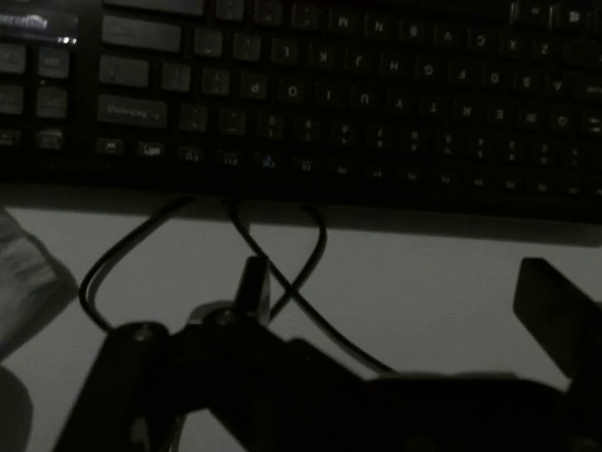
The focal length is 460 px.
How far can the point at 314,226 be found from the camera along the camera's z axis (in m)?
0.264

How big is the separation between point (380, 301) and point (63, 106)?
19.8 cm

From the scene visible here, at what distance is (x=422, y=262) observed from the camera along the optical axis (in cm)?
27.4

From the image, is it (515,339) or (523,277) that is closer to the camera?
(523,277)

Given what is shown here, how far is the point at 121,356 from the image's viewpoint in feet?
0.327

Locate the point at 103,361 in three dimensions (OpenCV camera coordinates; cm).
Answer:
(-4.2, 2.9, 9.8)

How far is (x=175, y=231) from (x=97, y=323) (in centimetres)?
6.5

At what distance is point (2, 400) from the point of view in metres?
0.247

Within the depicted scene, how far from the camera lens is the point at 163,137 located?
0.754 feet

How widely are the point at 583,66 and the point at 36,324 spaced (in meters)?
0.335

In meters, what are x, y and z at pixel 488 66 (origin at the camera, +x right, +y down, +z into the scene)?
(0.103, -0.087, 0.253)

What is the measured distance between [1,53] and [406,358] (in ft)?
0.875

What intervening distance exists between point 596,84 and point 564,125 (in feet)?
0.099

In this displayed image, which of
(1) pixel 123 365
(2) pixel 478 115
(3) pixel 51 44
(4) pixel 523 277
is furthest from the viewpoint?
(2) pixel 478 115

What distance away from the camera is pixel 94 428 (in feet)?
0.262

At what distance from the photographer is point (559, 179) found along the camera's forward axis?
264 millimetres

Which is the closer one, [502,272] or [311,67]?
[311,67]

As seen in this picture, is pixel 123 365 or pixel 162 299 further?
pixel 162 299

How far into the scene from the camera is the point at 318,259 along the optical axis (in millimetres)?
266

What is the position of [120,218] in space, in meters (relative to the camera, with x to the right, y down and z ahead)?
(-0.097, -0.004, 0.247)

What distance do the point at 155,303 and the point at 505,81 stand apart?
0.752 ft

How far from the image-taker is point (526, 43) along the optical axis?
25.5cm

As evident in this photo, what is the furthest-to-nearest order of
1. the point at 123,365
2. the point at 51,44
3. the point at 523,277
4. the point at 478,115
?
the point at 478,115 → the point at 51,44 → the point at 523,277 → the point at 123,365
